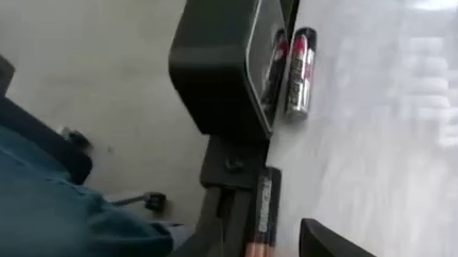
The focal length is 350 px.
Along the approach direction, how far must the gripper still advance to reach the copper-and-black battery at pixel <263, 226>?
15mm
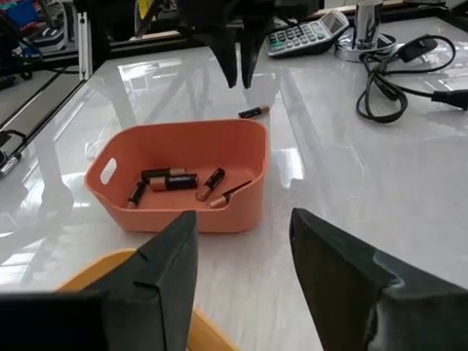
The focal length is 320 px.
Along the approach direction, how far must the gripper still advance to reach the orange tray at pixel <228, 146>?
212mm
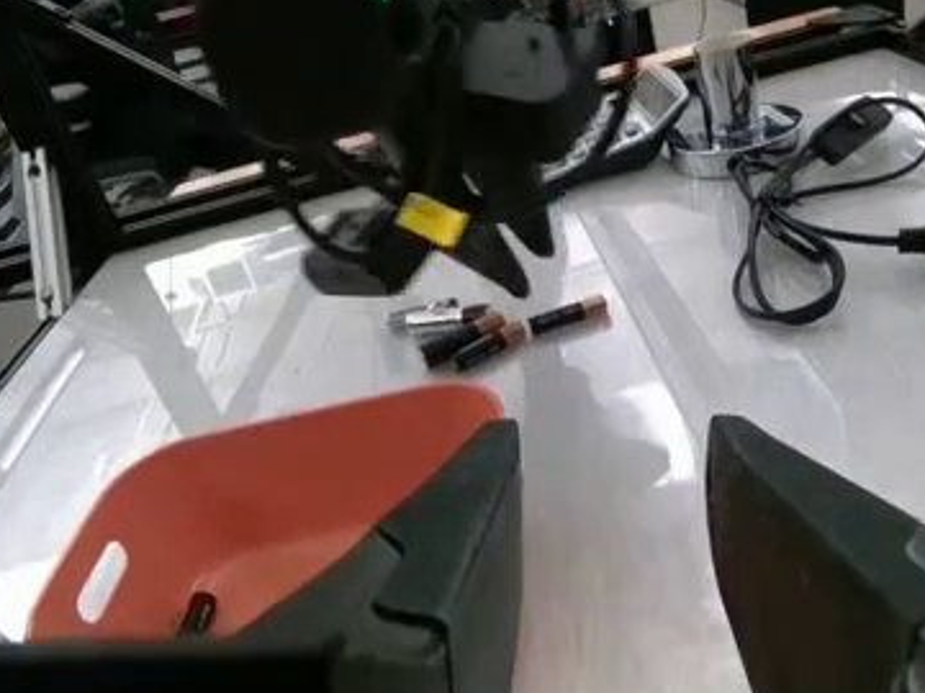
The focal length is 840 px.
Along the approach direction, how far must the gripper still advance to reach the batteries at pixel <492, 327>?
316mm
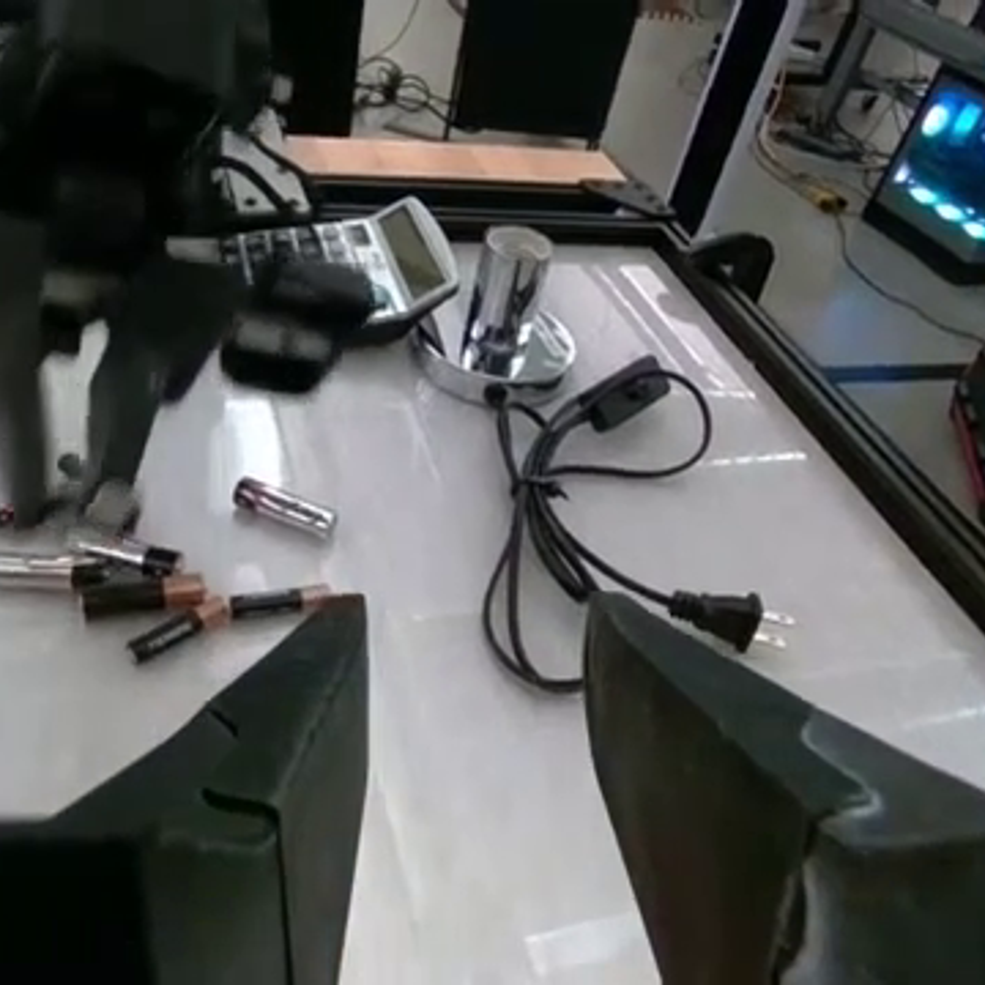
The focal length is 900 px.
Along the approach direction, how far must the gripper still advance to reach the plug at pixel <720, 619>?
245mm
